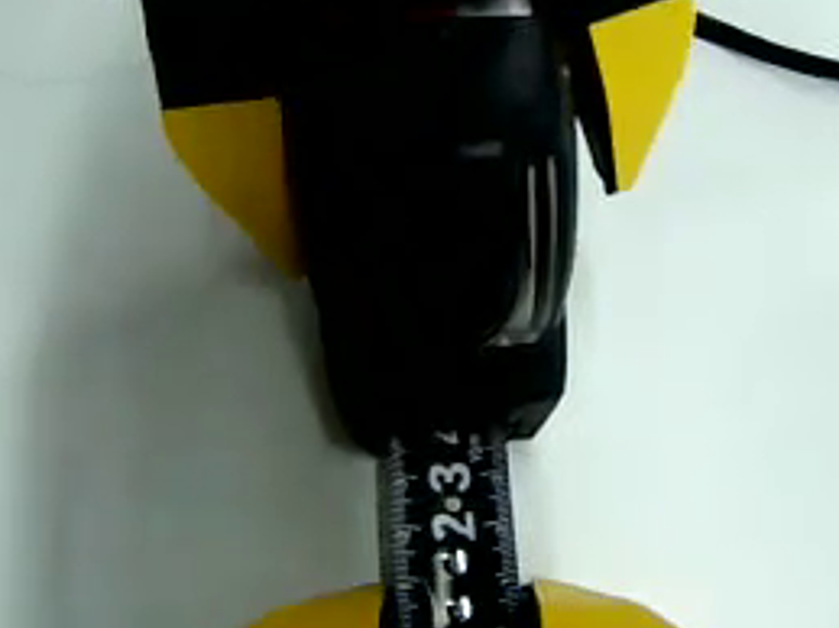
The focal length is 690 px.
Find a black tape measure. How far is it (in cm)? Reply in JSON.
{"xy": [445, 500], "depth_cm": 12.1}
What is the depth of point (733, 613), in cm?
12.2
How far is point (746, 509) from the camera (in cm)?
13.4
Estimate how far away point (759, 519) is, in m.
0.132
